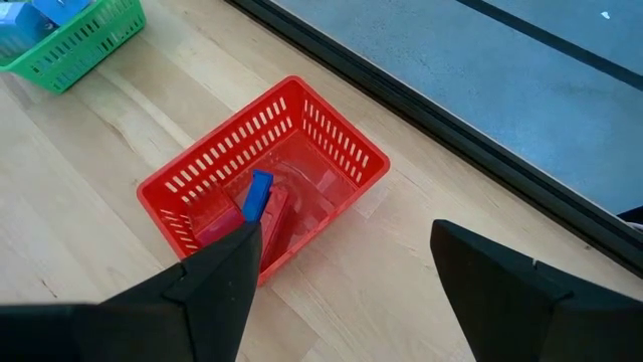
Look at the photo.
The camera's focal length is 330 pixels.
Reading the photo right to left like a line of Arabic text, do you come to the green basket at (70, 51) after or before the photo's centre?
after
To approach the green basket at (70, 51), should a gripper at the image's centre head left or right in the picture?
left
